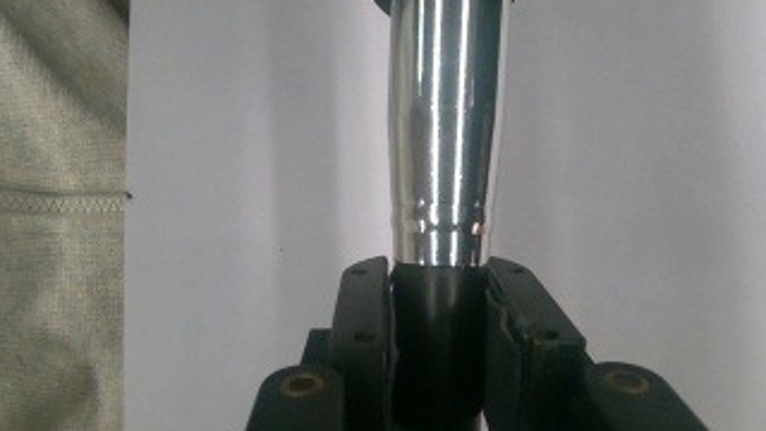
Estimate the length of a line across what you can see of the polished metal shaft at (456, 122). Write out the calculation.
True span ≈ 1.8 cm
Endpoints: (391, 122), (499, 122)
Span in the image = 499 − 391 = 108 px
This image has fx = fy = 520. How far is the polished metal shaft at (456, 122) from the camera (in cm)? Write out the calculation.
Distance = focal length × true span ÷ span in the image = 520 × 1.8 ÷ 108 = 8.7 cm
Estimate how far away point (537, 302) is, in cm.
8.6
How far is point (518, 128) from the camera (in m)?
0.183
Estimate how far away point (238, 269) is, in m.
0.185
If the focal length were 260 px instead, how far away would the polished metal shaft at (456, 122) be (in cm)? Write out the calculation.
Distance = focal length × true span ÷ span in the image = 260 × 1.8 ÷ 108 = 4.3 cm
